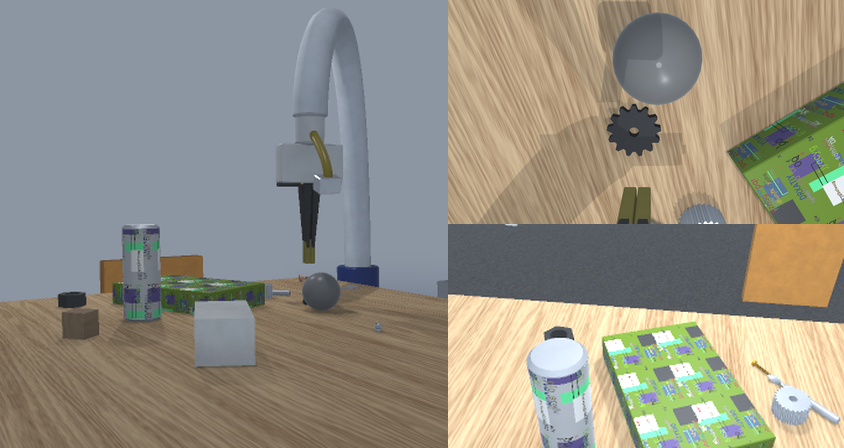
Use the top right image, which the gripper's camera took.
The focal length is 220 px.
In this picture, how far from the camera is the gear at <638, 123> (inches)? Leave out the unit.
7.0
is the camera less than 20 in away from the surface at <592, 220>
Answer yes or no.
Yes
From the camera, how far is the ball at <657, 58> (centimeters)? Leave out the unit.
11.4
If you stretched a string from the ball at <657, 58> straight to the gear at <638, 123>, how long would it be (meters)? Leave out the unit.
0.074
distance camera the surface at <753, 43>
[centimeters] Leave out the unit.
16.5
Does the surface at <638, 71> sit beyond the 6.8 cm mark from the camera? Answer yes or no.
Yes
